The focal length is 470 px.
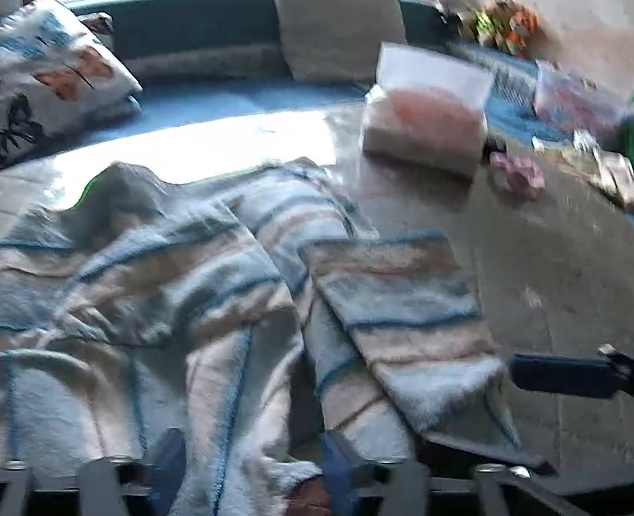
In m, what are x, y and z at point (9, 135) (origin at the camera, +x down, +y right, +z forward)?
(-0.377, -0.833, 1.069)

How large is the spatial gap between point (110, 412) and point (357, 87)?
1805mm

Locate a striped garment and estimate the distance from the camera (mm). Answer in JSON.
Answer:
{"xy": [188, 286], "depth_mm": 255}

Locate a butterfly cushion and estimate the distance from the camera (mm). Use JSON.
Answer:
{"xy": [24, 86], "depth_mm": 1097}

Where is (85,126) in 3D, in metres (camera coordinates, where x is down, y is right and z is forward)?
(-0.423, -0.683, 1.260)

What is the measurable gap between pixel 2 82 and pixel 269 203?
122.7cm

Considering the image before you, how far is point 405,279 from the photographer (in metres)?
0.258

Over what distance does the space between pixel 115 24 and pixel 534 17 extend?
1814 millimetres

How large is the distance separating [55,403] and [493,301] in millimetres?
280

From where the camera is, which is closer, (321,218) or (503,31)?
(321,218)

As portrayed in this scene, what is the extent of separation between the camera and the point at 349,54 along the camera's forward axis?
184.9 centimetres

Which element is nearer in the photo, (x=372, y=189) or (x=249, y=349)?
(x=249, y=349)

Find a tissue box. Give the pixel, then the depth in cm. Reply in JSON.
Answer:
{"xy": [427, 118], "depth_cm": 44.6}

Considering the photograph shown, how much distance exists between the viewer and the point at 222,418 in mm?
202

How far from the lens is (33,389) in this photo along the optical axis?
0.178 metres

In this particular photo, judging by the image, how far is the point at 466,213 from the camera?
404 mm

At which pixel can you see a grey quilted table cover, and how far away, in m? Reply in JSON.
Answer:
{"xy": [597, 275], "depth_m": 0.366}

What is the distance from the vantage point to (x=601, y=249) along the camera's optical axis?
0.404 m

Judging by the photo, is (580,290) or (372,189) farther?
(372,189)

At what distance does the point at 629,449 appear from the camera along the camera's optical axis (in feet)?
0.737

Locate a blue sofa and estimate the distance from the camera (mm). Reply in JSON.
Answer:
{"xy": [225, 96], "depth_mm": 1571}

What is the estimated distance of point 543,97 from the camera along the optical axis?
5.655 ft
